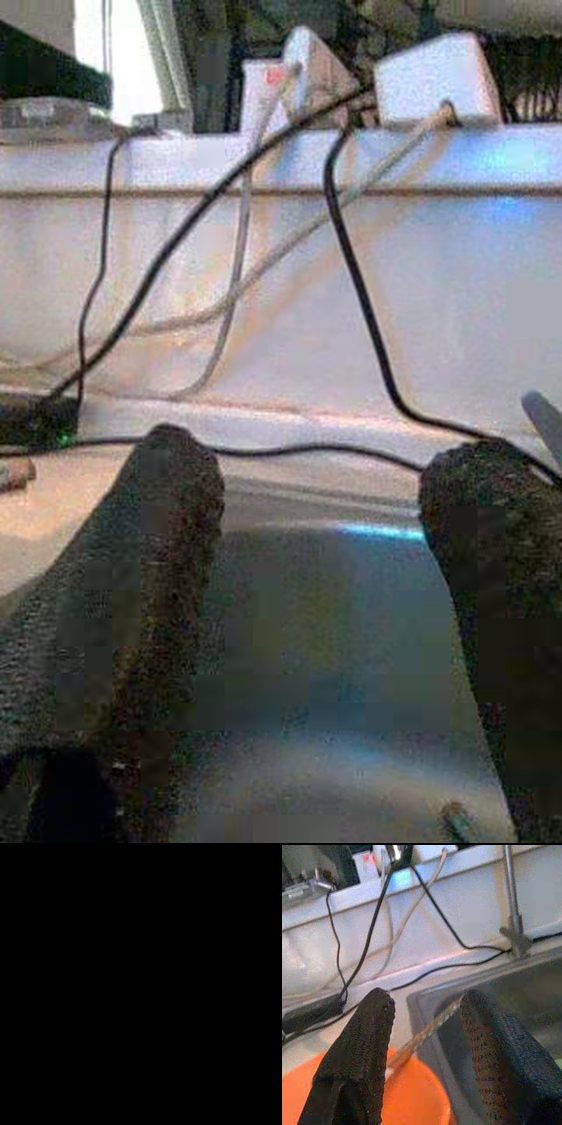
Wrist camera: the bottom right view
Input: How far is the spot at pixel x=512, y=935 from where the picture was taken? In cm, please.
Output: approximately 46.7 centimeters
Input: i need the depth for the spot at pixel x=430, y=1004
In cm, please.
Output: approximately 44.2 centimeters
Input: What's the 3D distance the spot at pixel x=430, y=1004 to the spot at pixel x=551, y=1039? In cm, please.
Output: approximately 27.4 centimeters
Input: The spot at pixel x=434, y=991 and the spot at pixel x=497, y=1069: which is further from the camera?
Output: the spot at pixel x=434, y=991
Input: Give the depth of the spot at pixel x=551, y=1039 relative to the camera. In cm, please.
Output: approximately 50.5 centimeters
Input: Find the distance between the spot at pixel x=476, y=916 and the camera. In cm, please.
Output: approximately 53.4 centimeters
